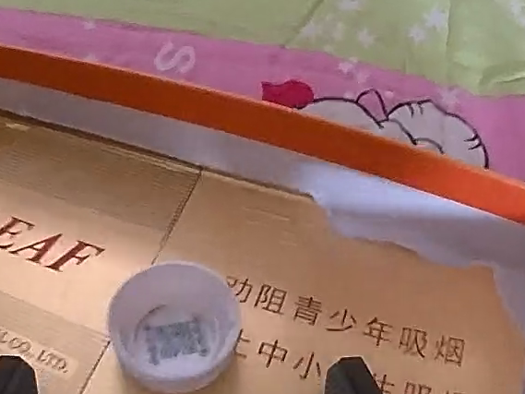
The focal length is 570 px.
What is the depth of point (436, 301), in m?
0.138
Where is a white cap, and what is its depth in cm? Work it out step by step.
Location: (173, 321)
Edge pixels: (151, 266), (200, 387)
Apparent span = √((200 - 151)² + (387 - 266)²) = 131 px
Real span ≈ 3.1 cm
Depth = focal length × real span / apparent span = 570 × 3.1 / 131 = 13.5 cm
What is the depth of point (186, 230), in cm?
15.8
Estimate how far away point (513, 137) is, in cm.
17.3
